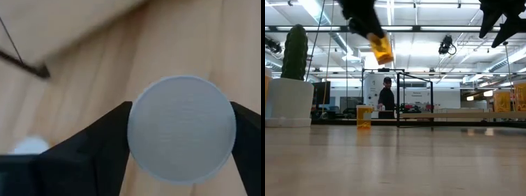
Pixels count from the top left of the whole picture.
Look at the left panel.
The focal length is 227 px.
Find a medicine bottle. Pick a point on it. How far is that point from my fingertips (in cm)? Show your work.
Where the fingertips would meet: pixel (182, 114), depth ≈ 11.0 cm
Medicine bottle: pixel (181, 127), depth ≈ 9.3 cm
Forward = object depth − fingertip depth = 9.3 − 11.0 = -1.7 cm
Right of the fingertips ≈ -0.2 cm
Down from the fingertips ≈ 0.2 cm
Distance = √(forward² + right² + down²) = √((-1.7)² + (-0.2)² + 0.2²) = 1.7 cm
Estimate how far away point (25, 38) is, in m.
0.301
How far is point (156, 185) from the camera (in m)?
0.278
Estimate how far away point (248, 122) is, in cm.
8.4
